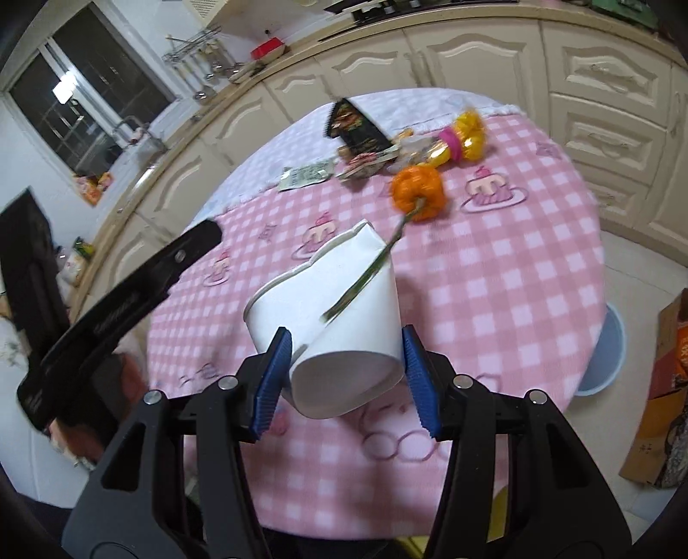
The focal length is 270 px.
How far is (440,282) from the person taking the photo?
0.163 meters

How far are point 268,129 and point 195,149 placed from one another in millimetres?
395

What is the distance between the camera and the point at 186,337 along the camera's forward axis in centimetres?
25.9

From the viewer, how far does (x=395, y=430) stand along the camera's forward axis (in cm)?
12.5

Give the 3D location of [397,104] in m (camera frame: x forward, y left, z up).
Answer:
(0.321, -0.072, 0.226)

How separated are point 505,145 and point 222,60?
1.931 meters

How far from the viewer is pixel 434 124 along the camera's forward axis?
0.831 feet

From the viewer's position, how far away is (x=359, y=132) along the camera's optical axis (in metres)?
0.255

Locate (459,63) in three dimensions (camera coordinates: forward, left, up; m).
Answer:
(0.552, -0.330, 0.582)

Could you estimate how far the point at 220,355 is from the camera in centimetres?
21.9

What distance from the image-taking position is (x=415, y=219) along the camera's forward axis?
0.642 feet

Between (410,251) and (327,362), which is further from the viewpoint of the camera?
(410,251)

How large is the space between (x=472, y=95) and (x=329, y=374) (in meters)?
0.344

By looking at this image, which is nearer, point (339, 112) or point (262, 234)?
point (339, 112)

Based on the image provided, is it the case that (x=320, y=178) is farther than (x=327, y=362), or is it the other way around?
(x=320, y=178)

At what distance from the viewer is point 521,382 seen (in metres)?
0.107

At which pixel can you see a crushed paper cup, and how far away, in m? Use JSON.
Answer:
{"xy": [365, 321], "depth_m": 0.103}

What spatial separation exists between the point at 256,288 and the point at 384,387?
171 mm
